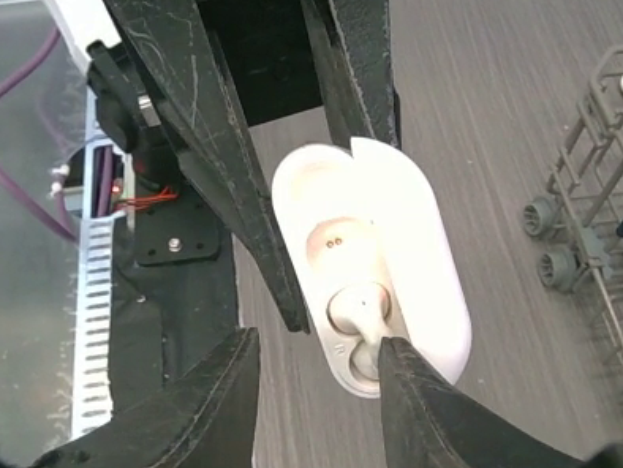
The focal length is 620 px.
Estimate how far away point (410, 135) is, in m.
0.566
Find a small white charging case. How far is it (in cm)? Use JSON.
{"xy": [359, 217], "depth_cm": 15.4}
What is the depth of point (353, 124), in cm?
15.5
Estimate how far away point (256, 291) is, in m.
0.495
